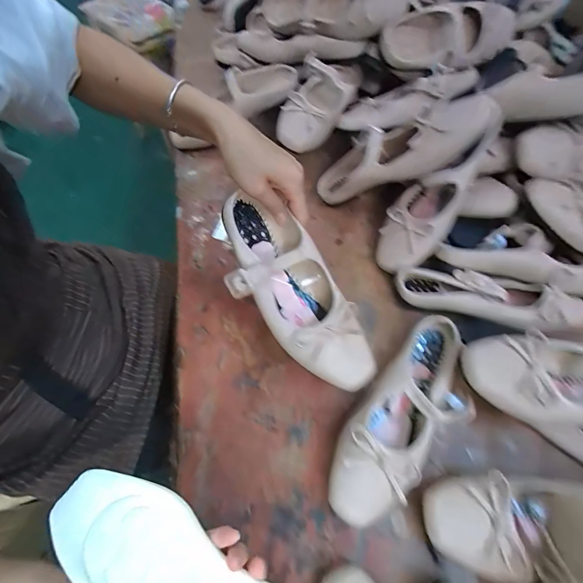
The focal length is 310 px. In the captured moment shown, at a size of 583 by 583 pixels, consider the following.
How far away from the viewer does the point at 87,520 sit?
0.24m

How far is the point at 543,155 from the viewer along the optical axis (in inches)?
15.13

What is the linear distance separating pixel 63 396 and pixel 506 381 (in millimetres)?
485

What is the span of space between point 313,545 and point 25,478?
34.2cm

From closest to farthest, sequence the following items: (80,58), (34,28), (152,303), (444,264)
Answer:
(34,28) → (80,58) → (444,264) → (152,303)

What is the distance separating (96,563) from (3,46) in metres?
0.36

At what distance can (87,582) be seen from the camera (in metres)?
0.22

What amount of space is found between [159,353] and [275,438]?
0.767 feet

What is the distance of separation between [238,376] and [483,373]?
10.55 inches

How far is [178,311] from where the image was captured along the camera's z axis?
1.412 ft

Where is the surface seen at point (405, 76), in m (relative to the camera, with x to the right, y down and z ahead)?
(0.190, -0.357, 0.521)

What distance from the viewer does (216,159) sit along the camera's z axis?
55.8 cm

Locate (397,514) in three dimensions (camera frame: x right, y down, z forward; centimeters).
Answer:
(10.8, 22.7, 32.1)

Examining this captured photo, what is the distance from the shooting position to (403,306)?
42.7 cm

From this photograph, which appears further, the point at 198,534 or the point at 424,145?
the point at 424,145

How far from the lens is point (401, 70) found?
508 mm

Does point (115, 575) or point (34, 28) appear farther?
point (34, 28)

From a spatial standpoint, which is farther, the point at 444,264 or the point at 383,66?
the point at 383,66

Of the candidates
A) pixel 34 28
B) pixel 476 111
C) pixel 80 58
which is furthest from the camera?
pixel 476 111

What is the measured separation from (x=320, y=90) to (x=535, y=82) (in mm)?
293

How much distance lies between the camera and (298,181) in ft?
1.05

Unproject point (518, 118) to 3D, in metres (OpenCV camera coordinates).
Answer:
(0.295, -0.226, 0.410)

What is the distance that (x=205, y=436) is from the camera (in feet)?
1.15
